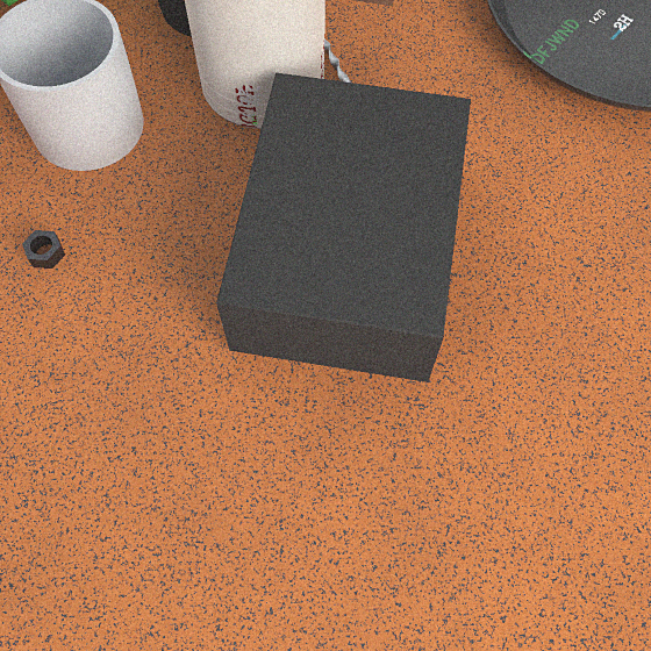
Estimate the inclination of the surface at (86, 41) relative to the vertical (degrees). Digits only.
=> 1
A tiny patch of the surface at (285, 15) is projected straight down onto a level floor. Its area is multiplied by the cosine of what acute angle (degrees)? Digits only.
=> 90
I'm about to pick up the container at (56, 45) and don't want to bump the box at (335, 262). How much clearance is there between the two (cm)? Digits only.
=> 7
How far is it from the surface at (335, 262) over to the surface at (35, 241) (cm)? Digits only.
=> 15
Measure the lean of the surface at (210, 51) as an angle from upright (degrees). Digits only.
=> 0
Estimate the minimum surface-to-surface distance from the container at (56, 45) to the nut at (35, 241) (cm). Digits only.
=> 4
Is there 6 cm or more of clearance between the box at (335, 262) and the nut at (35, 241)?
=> yes
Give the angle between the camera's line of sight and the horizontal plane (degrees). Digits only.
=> 65
